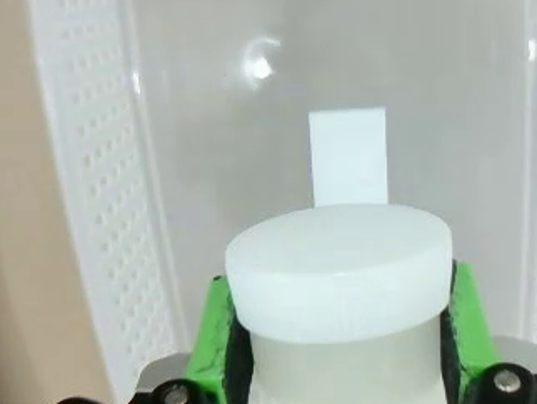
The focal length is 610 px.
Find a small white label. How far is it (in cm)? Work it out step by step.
Position in the image: (346, 157)
Edges: (310, 158), (385, 155)
Size in pixels = √((385 − 310)² + (158 − 155)²) = 75 px
True size ≈ 3.5 cm
Distance = focal length × true size ÷ size in pixels = 610 × 3.5 ÷ 75 = 28.5 cm
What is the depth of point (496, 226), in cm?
30.3
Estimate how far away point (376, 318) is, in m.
0.12
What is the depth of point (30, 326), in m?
0.30
